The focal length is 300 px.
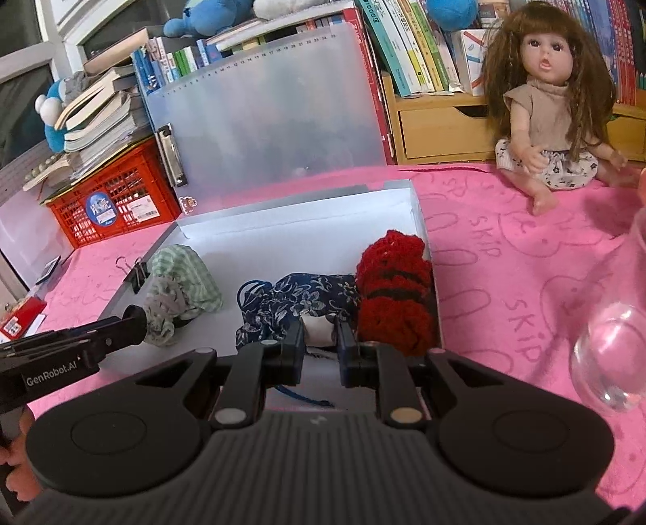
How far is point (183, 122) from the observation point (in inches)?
14.94

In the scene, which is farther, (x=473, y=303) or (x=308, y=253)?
(x=308, y=253)

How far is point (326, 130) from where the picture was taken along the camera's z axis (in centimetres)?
37.6

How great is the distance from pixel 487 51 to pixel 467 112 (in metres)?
0.095

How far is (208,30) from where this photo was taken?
1.152 feet

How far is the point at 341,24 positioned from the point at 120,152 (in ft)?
1.256

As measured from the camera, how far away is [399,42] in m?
0.345

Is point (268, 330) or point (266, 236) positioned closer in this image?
point (268, 330)

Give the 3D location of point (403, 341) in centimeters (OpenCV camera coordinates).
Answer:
(4.5, 4.5, 15.2)

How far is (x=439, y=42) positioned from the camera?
33.2 cm

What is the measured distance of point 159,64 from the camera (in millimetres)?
336

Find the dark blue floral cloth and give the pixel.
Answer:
(298, 303)

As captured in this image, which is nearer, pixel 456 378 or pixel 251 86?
pixel 456 378

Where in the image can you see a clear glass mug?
[613, 343]

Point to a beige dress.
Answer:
(544, 101)

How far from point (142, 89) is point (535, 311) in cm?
55.6

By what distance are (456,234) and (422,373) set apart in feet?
0.669

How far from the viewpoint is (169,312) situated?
0.228 metres

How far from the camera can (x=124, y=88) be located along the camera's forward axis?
0.344m

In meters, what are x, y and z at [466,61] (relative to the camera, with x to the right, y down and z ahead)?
(0.195, -0.257, 0.300)
